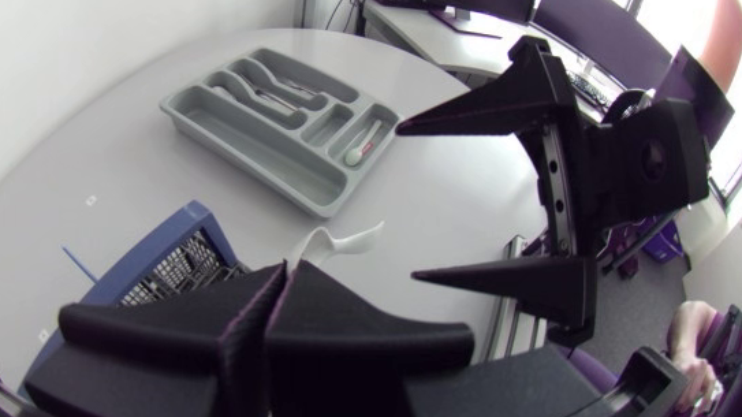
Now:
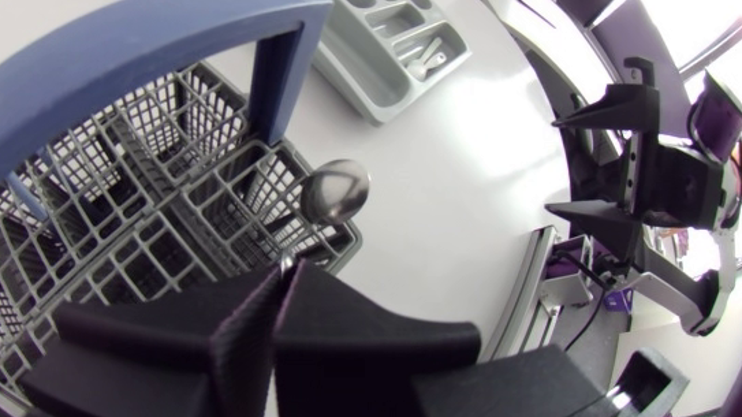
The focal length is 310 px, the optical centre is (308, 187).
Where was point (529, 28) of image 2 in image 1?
[472, 55]
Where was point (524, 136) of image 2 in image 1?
[477, 168]
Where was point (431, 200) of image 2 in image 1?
[387, 260]
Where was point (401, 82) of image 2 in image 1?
[340, 177]
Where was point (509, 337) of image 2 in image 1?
[492, 347]
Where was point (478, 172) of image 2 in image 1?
[432, 221]
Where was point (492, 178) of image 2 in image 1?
[447, 220]
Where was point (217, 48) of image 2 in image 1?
[164, 249]
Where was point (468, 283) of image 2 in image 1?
[440, 315]
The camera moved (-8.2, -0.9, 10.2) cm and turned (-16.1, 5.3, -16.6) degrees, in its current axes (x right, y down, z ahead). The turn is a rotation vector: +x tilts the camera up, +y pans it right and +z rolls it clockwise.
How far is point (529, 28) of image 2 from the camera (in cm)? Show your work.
Same point in image 1: (472, 55)
Lens distortion: too large to triangulate
Depth: about 71.8 cm
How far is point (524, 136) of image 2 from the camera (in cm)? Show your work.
Same point in image 1: (477, 168)
Lens distortion: too large to triangulate
Depth: about 44.4 cm
